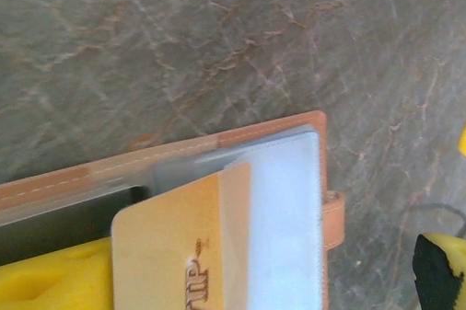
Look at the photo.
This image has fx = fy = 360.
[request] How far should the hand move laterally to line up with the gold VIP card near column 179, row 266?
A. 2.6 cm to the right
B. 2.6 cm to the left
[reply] B.
